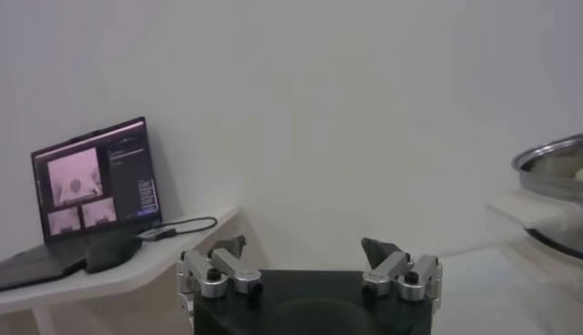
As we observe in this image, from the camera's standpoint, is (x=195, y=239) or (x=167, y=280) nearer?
(x=195, y=239)

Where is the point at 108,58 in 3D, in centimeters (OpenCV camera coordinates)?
(-45.5, -27.1, 73.3)

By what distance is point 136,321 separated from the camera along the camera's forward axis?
0.796m

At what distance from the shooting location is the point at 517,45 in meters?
0.540

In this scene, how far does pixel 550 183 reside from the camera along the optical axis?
11.04 inches

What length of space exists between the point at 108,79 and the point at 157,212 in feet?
1.167

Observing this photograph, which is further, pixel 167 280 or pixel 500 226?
pixel 167 280

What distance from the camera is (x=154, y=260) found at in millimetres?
413

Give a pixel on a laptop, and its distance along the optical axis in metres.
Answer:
(91, 183), 0.739 metres

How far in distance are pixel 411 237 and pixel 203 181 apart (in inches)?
18.85

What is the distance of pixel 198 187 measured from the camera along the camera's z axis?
71.3cm

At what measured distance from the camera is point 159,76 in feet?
2.320

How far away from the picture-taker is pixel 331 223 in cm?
65.4

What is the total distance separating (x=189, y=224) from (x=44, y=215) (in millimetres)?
480

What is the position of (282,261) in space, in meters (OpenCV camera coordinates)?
(-0.023, 0.213, 0.686)

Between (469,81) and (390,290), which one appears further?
(469,81)

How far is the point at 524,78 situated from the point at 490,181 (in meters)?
0.198

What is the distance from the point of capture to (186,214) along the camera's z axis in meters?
0.727
